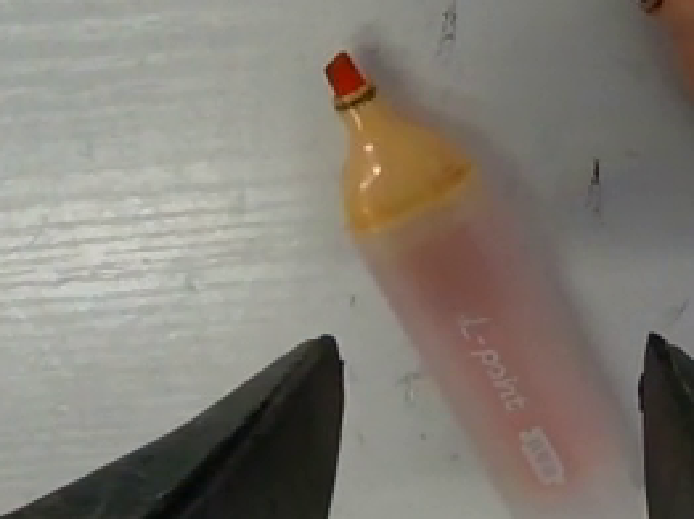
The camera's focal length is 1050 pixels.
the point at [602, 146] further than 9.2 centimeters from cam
yep
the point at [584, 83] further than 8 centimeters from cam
yep
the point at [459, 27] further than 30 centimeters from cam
nope
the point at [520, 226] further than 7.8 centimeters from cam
yep
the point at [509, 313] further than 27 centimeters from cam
nope
